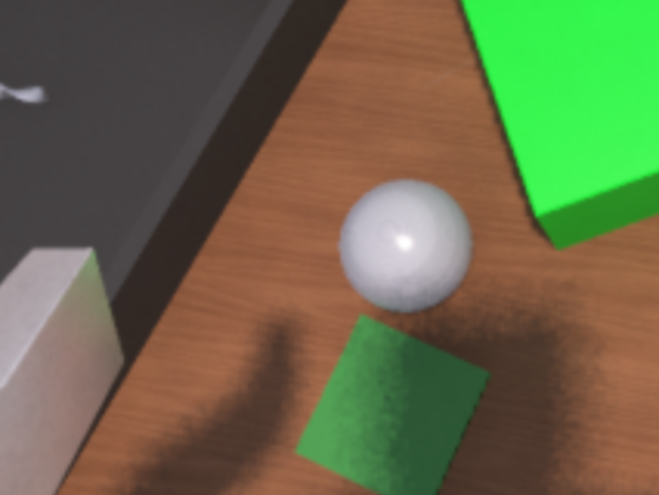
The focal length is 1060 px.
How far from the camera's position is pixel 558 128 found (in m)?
0.310

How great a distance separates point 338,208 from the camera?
38.4 cm

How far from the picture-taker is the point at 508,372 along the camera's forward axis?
1.156 ft

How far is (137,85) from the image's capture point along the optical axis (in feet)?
1.371

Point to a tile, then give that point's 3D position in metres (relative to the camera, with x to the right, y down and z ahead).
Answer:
(394,416), at (0.022, 0.055, 0.358)

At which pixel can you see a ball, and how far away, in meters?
[406,245], 0.329 meters

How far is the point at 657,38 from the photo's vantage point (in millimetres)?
305

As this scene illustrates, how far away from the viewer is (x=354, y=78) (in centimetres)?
39.3

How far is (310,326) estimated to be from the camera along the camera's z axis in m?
0.379
